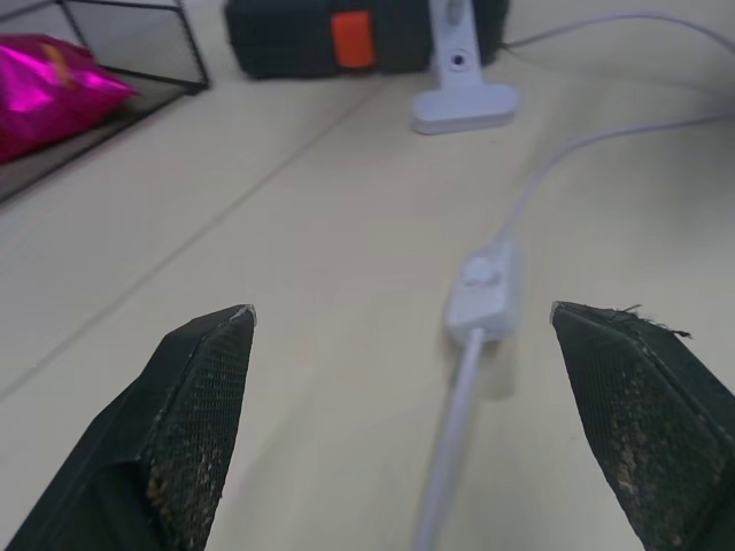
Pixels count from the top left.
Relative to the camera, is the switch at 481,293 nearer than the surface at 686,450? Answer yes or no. no
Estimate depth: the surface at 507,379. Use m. 0.179 m
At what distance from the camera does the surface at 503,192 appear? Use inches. 10.3 in
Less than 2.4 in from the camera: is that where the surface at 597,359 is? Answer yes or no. no
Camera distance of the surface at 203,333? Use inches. 3.0 in
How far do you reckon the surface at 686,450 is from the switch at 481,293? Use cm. 13.5 cm
